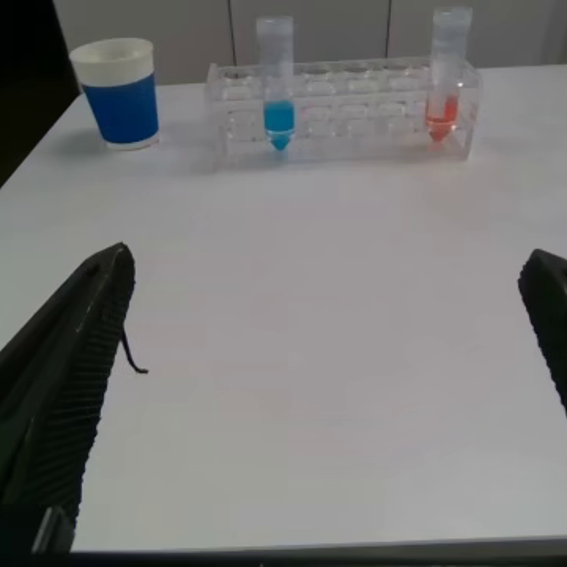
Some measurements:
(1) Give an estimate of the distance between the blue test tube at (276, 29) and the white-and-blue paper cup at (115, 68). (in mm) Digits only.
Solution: 154
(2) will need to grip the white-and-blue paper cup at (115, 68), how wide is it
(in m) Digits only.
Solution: 0.06
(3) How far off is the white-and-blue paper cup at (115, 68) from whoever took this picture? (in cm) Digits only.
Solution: 46
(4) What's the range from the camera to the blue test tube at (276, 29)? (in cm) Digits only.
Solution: 42
